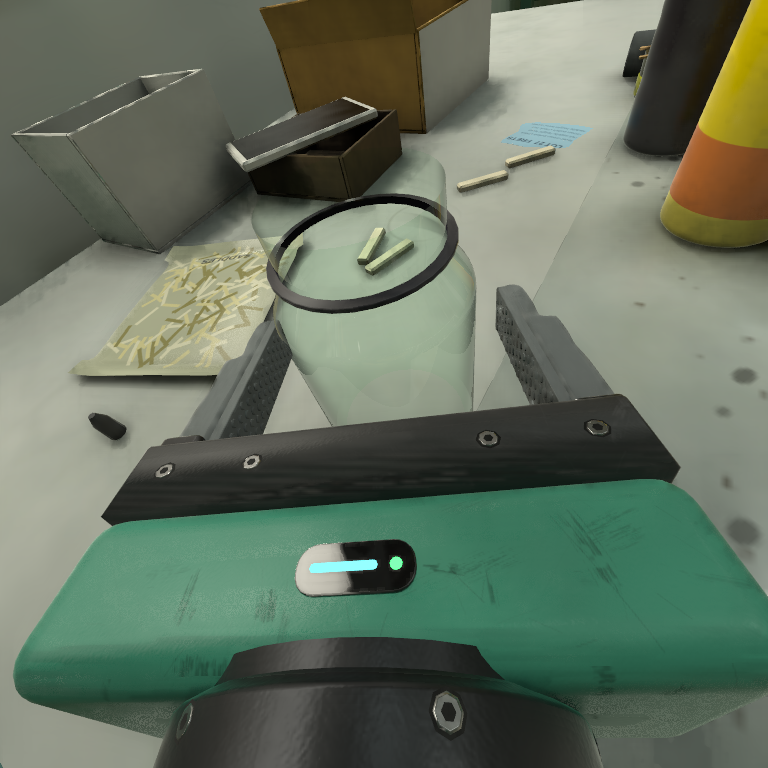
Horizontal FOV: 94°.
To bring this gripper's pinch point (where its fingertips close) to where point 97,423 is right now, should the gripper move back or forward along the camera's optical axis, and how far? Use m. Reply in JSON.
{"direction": "forward", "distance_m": 0.034}

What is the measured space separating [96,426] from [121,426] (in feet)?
0.04

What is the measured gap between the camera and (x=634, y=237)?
23.2cm

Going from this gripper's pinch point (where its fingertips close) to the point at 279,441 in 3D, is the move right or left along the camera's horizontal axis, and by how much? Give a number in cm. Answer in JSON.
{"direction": "left", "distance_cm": 2.5}

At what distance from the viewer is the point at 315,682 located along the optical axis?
39mm

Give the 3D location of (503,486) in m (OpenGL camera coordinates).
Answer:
(0.021, -0.018, -0.064)

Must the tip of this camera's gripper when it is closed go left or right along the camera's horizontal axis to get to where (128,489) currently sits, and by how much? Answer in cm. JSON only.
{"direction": "left", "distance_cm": 5.7}

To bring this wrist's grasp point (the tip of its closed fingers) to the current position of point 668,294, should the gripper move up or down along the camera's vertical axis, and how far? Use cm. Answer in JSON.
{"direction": "up", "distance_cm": 2.2}

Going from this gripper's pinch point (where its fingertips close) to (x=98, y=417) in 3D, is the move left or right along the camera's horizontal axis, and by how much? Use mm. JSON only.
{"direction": "left", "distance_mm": 159}

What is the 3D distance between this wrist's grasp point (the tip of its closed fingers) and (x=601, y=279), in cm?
14.4

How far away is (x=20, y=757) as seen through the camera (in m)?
0.13

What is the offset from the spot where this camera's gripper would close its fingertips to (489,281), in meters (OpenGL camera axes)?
(0.067, 0.039, -0.069)

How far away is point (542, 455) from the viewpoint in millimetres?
67

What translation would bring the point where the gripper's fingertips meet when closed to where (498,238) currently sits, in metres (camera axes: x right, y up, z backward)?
(0.081, 0.077, -0.094)

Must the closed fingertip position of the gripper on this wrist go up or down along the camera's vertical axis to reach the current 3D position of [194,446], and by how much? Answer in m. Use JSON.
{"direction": "down", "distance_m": 0.043}

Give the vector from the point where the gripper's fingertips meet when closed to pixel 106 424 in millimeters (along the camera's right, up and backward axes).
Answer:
(-156, -50, -37)

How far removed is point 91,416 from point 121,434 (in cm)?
1.9

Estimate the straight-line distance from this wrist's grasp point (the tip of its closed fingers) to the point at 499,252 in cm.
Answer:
13.1

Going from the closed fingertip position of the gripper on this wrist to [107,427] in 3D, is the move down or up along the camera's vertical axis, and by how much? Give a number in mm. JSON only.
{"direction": "down", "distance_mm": 52}
